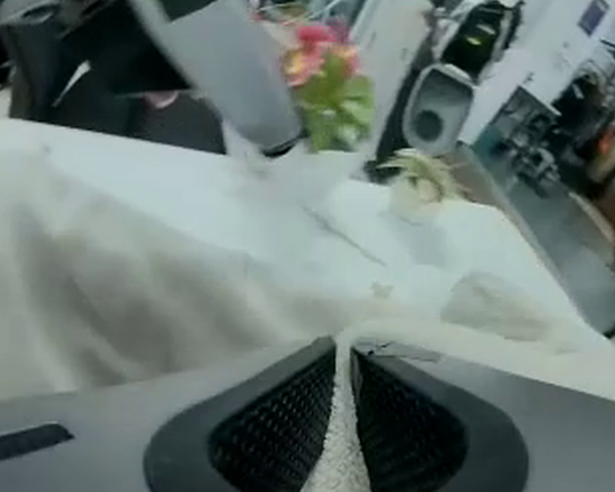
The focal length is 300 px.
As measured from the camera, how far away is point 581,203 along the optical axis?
3288 mm

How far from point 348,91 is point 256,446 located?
21.0 centimetres

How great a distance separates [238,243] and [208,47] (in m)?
0.157

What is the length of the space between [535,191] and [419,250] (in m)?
3.205

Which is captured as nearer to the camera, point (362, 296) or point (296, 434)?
point (296, 434)

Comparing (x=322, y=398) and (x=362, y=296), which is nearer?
(x=322, y=398)

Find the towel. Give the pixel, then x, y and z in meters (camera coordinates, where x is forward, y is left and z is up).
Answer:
(101, 258), at (0.174, 0.126, -0.011)

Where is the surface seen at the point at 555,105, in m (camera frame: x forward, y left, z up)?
(2.505, -2.791, 1.510)

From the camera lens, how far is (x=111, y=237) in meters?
0.184

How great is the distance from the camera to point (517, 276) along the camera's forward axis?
0.355 meters

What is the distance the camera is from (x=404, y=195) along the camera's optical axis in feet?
1.011

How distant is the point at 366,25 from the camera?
1.942 m

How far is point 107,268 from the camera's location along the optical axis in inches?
6.77

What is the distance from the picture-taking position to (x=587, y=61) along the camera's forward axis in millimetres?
2186

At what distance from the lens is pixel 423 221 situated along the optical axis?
33.4 cm

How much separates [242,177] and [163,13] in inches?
7.91

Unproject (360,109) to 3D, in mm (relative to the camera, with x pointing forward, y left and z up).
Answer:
(203, -38, 99)

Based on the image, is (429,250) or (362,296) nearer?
(362,296)
